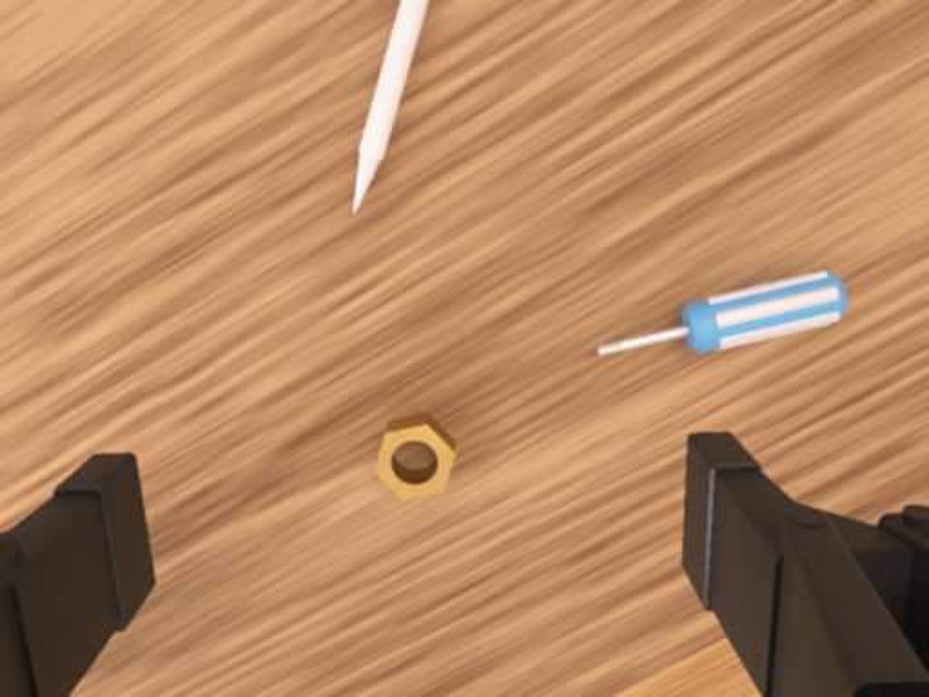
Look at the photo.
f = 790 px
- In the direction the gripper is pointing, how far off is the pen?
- 20.0 cm.
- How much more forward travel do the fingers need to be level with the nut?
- 19.8 cm.
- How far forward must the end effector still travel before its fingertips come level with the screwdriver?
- 18.7 cm.
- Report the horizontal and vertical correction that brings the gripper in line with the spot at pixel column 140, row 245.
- 12.8 cm to the left, 1.9 cm up.
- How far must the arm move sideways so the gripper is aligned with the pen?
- 2.0 cm to the left.
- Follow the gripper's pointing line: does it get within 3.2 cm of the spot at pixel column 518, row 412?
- No.
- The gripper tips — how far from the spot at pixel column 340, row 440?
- 22.3 cm.
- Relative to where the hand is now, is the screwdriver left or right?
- Right.
